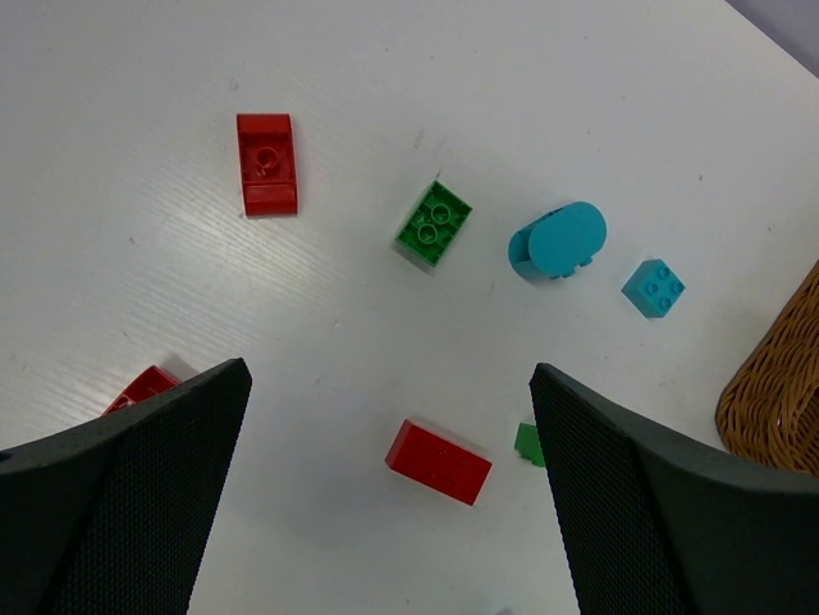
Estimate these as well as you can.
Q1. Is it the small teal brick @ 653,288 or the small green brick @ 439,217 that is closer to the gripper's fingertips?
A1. the small green brick

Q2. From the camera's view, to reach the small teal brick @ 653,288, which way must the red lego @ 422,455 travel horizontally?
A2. right

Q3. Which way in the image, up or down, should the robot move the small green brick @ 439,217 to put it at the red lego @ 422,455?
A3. down

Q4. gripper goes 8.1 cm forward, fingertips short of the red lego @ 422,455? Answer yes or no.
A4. no

